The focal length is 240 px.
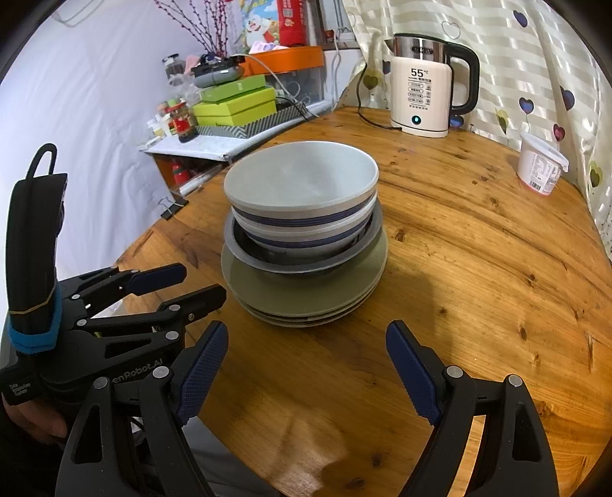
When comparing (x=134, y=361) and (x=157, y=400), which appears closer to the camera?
(x=157, y=400)

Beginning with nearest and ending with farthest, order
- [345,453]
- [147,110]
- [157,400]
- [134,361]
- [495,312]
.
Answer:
[157,400] → [134,361] → [345,453] → [495,312] → [147,110]

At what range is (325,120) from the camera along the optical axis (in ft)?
1.714

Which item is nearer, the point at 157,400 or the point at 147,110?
the point at 157,400

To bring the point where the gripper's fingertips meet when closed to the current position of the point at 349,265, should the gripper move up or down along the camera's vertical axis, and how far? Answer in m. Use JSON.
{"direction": "up", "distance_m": 0.033}

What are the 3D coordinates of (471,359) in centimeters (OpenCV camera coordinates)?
(13.4, 8.1, 14.4)

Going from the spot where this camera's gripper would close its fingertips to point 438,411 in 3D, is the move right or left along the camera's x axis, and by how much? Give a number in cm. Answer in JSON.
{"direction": "right", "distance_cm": 4.2}

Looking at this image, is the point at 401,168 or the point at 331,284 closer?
the point at 331,284

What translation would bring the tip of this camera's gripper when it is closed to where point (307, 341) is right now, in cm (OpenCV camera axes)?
(0.1, 2.8, 5.1)

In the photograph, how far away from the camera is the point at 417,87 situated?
0.340 meters

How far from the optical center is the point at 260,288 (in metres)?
0.180

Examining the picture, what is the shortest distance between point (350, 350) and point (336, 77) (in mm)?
838

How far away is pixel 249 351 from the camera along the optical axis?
0.181m

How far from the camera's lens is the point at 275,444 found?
0.129m

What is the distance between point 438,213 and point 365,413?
0.237m

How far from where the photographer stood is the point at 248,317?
0.663 ft

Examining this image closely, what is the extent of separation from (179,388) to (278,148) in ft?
0.646

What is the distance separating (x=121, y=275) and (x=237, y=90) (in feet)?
1.833

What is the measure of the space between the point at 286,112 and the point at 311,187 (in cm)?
49.6

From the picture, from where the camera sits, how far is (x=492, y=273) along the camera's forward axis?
0.617ft

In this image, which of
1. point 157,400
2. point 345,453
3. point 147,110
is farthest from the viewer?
point 147,110

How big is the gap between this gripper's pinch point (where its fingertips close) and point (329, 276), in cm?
5.8

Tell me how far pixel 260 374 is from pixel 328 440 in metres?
0.074

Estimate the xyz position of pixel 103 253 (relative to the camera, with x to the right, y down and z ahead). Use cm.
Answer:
(-100.0, -3.2, 84.7)

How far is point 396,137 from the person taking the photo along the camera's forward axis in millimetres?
411

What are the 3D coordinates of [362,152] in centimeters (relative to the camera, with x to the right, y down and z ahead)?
(4.5, -8.6, 17.1)

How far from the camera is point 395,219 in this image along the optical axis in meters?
0.256
